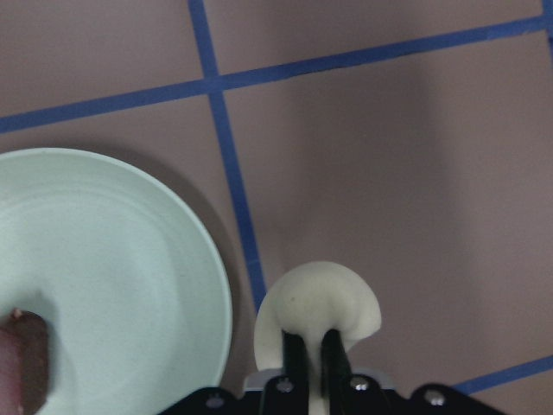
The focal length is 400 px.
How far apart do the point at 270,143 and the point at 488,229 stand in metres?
0.165

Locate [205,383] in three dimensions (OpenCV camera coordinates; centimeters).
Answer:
(-4.5, 10.5, 23.8)

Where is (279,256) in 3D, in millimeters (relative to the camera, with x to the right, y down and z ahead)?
(-1, 33, 263)

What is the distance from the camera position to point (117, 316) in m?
0.248

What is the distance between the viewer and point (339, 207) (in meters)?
0.268

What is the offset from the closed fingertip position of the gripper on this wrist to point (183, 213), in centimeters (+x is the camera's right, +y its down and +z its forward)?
(-6.8, -5.4, 7.2)

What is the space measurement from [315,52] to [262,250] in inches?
5.37

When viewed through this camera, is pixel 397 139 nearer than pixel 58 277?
No

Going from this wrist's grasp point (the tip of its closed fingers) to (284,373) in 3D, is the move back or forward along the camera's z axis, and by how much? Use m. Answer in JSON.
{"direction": "back", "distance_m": 0.039}

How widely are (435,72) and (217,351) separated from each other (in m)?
0.233

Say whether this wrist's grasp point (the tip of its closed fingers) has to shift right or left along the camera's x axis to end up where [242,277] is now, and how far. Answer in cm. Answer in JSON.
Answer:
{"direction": "left", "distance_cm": 3.7}

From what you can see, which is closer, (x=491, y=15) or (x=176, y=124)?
(x=176, y=124)

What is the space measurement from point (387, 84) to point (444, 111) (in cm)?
4.5

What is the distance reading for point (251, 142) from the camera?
0.856 ft

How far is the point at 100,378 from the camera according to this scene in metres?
0.247

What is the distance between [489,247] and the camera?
11.07 inches

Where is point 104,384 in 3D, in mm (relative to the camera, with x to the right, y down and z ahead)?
(-109, 110, 247)

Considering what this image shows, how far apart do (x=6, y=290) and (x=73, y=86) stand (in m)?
0.130

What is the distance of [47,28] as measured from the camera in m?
0.246

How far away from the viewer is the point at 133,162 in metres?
0.252

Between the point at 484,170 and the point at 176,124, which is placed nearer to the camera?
the point at 176,124

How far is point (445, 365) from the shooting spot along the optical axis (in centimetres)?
27.8

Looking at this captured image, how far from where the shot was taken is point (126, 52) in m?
0.252

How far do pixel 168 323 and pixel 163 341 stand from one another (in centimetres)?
1.1

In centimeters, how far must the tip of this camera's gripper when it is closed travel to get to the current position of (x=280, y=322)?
1.7
